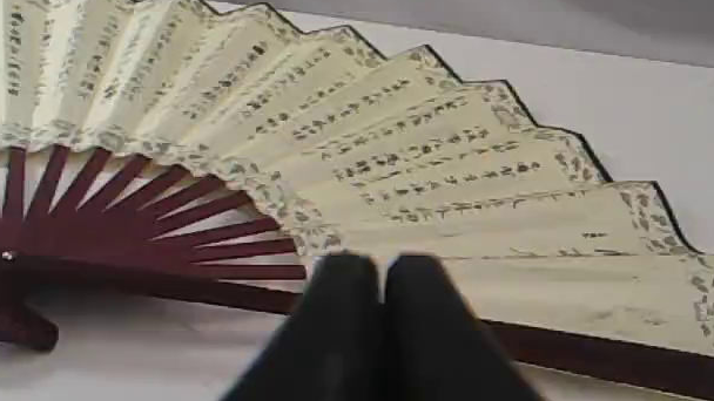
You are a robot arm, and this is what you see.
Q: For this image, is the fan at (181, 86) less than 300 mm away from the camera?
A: No.
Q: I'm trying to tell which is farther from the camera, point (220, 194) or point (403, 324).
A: point (220, 194)
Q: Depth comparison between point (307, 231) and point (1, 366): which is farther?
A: point (307, 231)
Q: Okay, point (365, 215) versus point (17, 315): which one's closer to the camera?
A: point (17, 315)
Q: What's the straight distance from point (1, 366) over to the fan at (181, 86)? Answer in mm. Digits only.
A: 211
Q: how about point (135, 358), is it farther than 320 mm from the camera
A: Yes.
